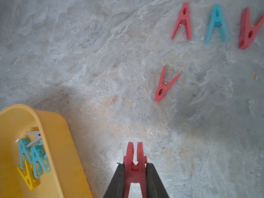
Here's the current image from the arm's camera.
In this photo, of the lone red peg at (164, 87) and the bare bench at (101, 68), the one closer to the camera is the lone red peg.
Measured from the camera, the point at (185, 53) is 19cm away.
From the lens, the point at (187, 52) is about 19cm away.
